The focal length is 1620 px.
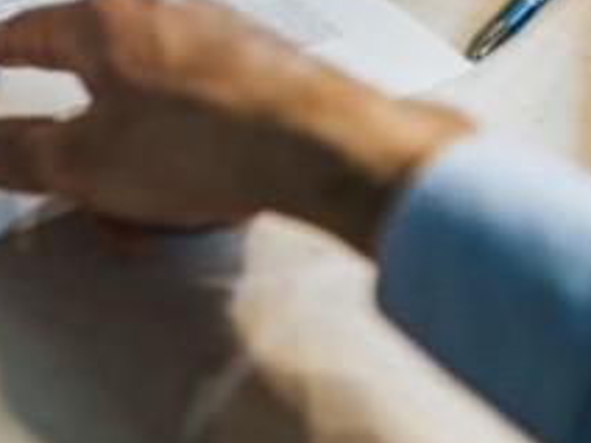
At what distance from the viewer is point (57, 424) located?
1.94 ft

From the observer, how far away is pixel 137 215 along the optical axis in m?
0.64

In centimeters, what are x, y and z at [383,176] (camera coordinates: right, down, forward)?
(3, -2, 58)

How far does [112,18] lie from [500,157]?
0.54ft

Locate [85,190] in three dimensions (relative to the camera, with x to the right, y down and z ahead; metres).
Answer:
(-0.08, -0.01, 0.63)

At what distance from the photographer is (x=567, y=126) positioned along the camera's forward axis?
763 millimetres

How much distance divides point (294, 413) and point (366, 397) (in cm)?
3

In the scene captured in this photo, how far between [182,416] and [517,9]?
0.32 metres

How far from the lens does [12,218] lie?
26.1 inches

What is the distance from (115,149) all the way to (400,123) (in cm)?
11

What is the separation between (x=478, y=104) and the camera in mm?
764

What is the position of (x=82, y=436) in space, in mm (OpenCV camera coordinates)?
(-78, 78, 589)

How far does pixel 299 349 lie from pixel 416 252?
0.09 m

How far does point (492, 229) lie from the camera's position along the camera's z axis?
1.84 ft

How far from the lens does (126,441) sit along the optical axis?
0.59 m

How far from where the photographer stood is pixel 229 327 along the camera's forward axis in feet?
2.10

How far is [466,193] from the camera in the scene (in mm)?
567

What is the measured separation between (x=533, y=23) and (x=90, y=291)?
0.30 meters
